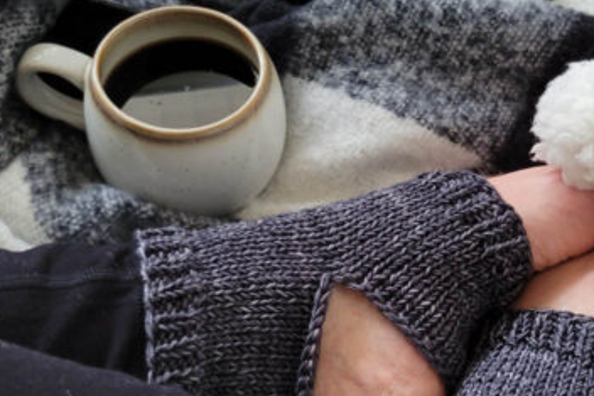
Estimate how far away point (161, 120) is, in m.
0.722
